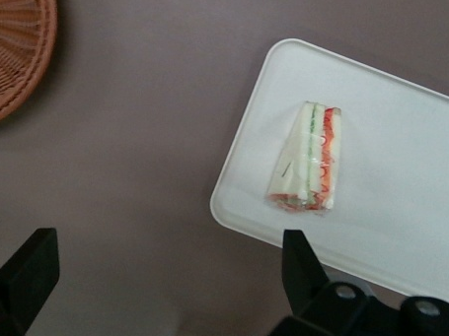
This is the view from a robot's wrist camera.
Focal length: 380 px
What's the range from the camera to the tray at pixel <416, 166>? In cm, please. Return JSON.
=> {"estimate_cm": 50.0}
Is the sandwich at pixel <308, 159> right of the gripper or left of it? Return JSON.
=> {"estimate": "right"}
How far should you strafe to line up with the tray at pixel <416, 166>? In cm, please. Return JSON. Positive means right.
=> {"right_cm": 29.6}
Along the approach direction, how far must the gripper still advance to reach the sandwich at pixel <308, 159>? In cm, please. Return JSON.
=> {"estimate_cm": 26.8}
